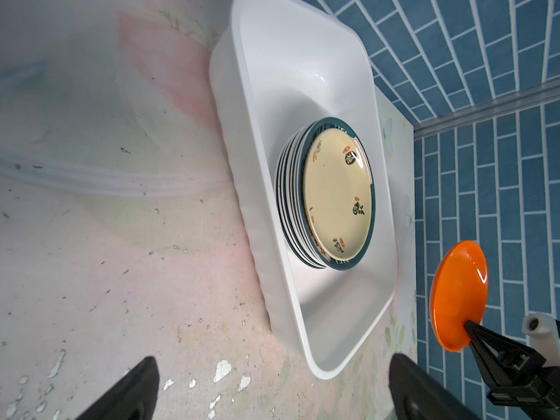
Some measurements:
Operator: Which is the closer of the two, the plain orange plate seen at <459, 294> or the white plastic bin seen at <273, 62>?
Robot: the white plastic bin
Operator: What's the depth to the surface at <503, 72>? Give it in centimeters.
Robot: 54.9cm
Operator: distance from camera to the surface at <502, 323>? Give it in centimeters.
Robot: 58.3cm
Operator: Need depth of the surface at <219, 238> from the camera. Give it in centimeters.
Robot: 24.0cm
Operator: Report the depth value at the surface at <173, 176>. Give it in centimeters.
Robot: 21.4cm
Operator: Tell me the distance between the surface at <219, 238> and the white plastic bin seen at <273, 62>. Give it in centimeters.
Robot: 21.1cm
